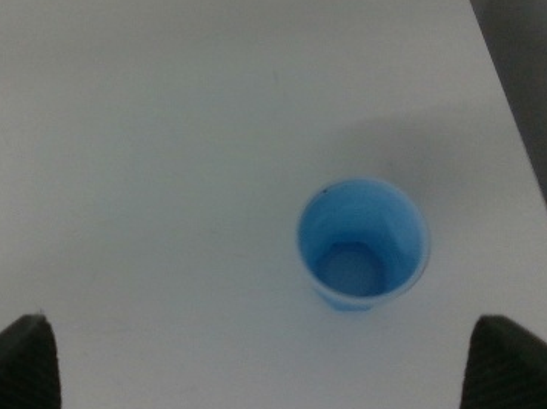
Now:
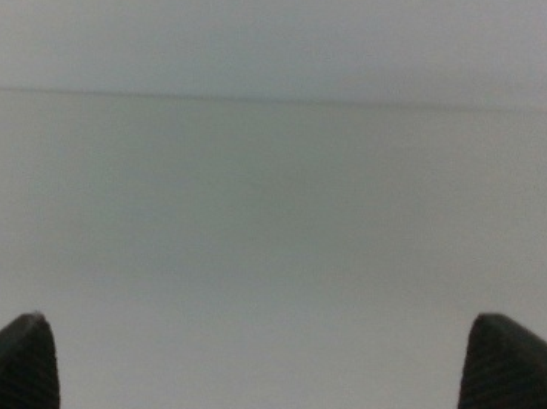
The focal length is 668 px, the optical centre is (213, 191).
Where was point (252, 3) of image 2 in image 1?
out of view
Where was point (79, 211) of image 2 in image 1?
out of view
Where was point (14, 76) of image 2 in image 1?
out of view
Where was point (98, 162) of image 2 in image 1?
out of view
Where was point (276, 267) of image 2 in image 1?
[150, 22]
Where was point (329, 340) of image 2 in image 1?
[204, 70]
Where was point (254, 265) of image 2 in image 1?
[131, 26]
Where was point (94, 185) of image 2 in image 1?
out of view
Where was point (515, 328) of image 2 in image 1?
on the gripper
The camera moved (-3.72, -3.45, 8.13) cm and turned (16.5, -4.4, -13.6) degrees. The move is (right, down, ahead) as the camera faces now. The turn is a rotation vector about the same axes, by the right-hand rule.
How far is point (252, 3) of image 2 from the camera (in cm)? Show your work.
In image 1: out of view, so can't triangulate
Estimated depth ≈ 50.5 cm
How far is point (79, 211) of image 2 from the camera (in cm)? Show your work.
In image 1: out of view, so can't triangulate
Estimated depth ≈ 50.4 cm
